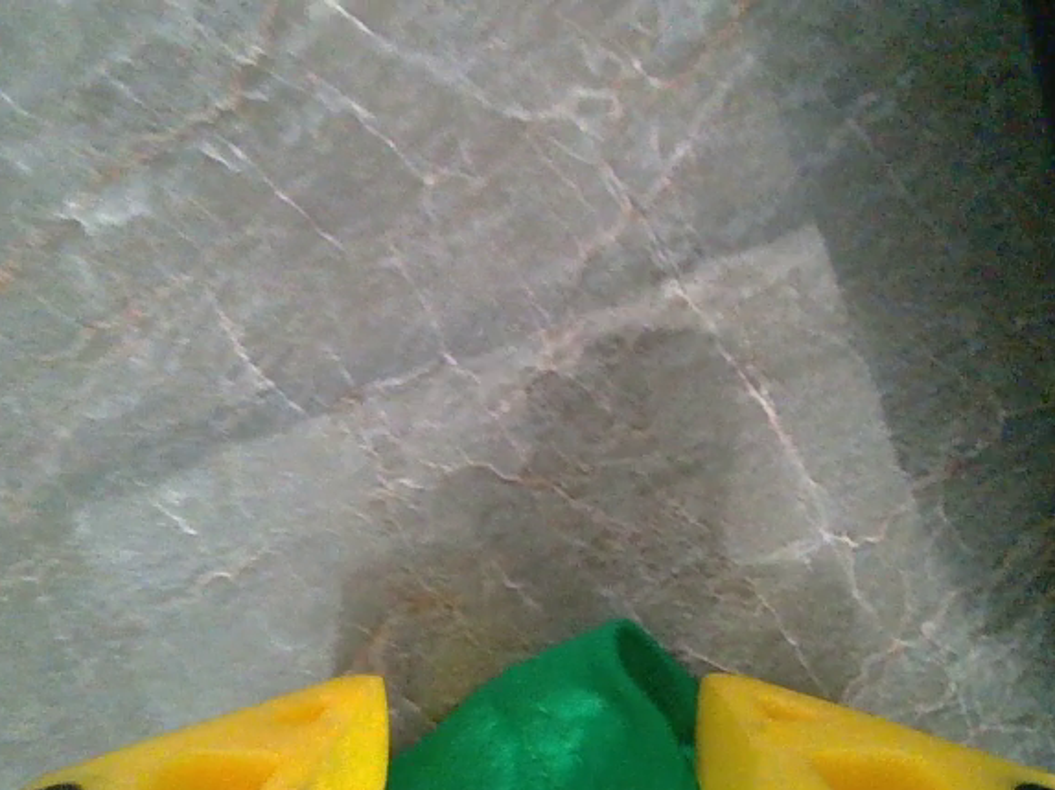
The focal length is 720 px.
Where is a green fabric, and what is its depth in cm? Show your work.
Location: (558, 778)
Edge pixels: (405, 752), (693, 752)
Span in pixels = 693 − 405 = 288 px
Actual span ≈ 3.8 cm
Distance from the camera = focal length × actual span ÷ span in pixels = 720 × 3.8 ÷ 288 = 9.5 cm
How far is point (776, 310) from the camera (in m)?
0.091
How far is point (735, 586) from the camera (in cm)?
9.3
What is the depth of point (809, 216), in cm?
9.0
